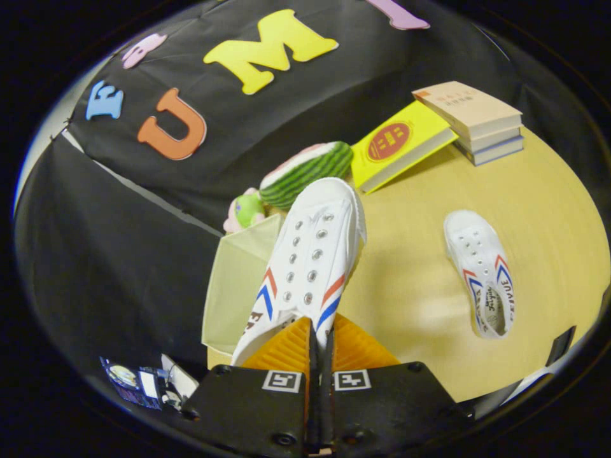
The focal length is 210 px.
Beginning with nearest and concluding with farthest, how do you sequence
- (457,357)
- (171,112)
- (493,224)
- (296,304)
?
1. (296,304)
2. (457,357)
3. (493,224)
4. (171,112)

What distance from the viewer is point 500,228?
0.245m

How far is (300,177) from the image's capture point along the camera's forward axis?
1.626ft

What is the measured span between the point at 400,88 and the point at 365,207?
505 millimetres

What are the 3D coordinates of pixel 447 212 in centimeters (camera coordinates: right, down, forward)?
(27.2, -4.1, 33.5)

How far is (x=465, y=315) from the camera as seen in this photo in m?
0.225

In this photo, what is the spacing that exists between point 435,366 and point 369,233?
13.06 inches

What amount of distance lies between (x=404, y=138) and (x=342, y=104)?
311mm

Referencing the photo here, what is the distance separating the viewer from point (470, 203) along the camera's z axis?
0.308 m

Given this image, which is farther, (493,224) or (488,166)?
(488,166)

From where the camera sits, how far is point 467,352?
18.7cm

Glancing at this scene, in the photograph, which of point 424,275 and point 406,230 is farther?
point 406,230

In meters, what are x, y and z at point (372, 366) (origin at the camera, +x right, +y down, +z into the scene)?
(0.029, 0.071, 0.070)

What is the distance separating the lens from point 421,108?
36.0 cm

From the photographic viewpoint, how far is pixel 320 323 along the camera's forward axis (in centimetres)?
11.3

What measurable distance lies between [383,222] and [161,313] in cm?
109.4

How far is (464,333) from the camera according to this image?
20.9 centimetres
